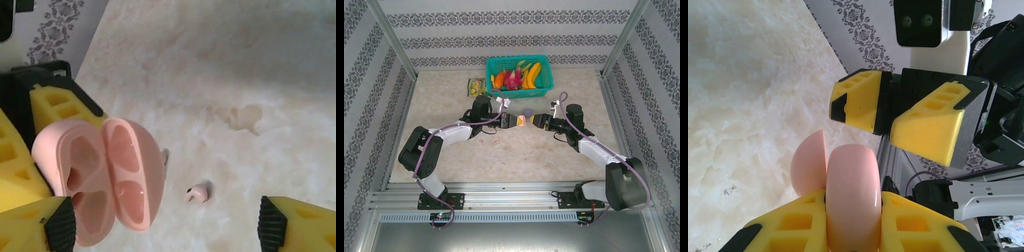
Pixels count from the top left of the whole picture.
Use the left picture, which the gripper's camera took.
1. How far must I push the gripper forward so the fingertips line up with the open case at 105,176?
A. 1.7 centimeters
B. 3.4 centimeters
B.
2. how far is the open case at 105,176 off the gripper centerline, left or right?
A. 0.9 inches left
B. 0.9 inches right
A.
